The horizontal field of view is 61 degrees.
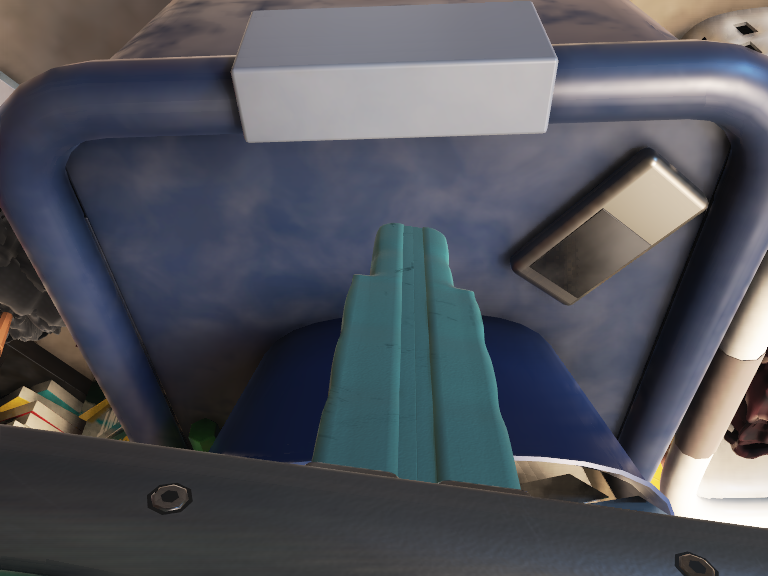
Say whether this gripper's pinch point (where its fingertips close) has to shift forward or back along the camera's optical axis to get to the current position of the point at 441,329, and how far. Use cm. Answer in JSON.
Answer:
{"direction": "back", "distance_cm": 6.9}

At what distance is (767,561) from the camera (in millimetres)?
75

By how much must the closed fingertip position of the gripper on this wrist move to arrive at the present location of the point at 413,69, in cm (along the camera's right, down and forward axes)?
(0.4, -7.8, 4.8)

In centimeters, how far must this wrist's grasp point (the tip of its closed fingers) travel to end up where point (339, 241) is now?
15.3

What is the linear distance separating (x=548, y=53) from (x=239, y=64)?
123mm

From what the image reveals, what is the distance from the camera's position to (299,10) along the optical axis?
0.296 m

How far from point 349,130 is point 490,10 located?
8.6 cm

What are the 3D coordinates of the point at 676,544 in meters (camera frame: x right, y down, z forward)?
(0.034, 0.030, 0.075)

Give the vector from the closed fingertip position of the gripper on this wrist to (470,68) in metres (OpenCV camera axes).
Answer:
(0.027, -0.078, 0.048)

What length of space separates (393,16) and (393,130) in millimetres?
55

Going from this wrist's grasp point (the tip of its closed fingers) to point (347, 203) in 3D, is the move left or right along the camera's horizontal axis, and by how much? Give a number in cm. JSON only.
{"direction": "left", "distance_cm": 2.6}

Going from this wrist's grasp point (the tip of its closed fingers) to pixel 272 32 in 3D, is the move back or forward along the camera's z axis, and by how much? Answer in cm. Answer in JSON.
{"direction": "forward", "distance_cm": 7.2}

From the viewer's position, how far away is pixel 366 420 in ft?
0.347

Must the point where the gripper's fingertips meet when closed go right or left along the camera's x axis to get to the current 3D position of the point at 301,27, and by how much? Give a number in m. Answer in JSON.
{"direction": "left", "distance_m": 0.043}

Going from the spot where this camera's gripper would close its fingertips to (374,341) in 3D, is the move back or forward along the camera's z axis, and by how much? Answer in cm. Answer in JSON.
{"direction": "back", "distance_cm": 7.8}

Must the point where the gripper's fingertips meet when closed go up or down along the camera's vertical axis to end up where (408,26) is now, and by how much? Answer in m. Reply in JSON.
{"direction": "up", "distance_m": 0.104}

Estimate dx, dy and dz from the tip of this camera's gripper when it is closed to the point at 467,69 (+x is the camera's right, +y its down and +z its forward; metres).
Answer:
(0.026, -0.078, 0.048)

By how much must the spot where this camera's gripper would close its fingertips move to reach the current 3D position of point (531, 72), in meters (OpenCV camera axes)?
(0.051, -0.077, 0.049)

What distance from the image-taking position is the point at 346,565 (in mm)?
66

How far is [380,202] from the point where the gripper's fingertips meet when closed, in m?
0.135
